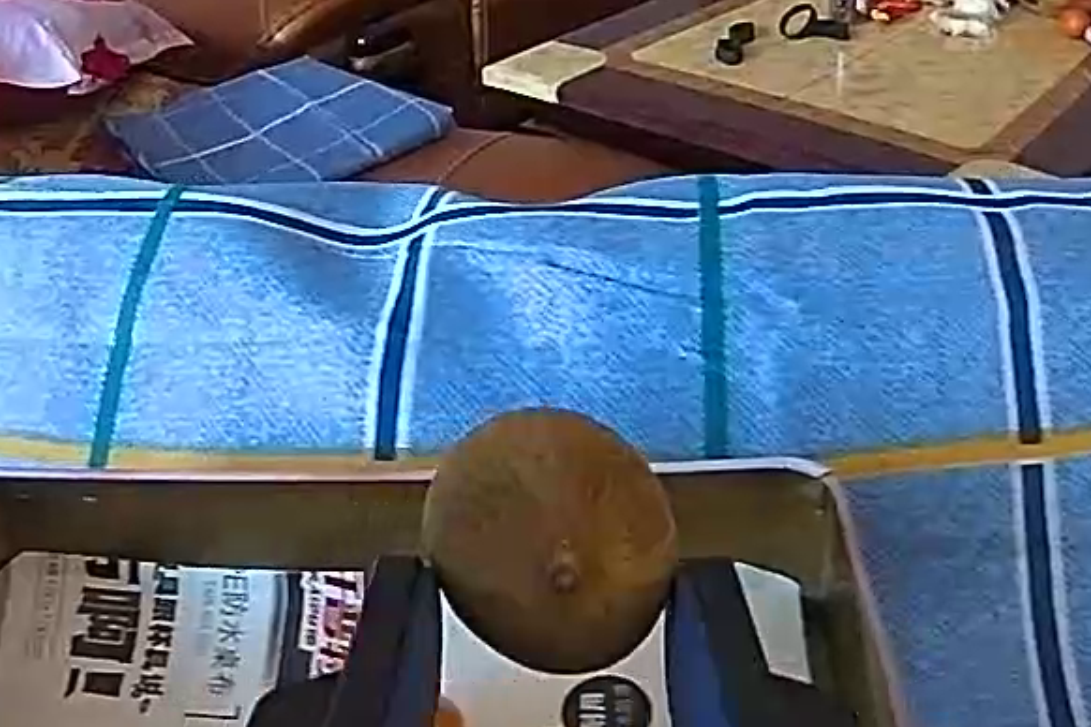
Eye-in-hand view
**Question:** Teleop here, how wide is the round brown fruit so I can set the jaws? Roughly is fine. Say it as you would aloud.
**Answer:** One inch.

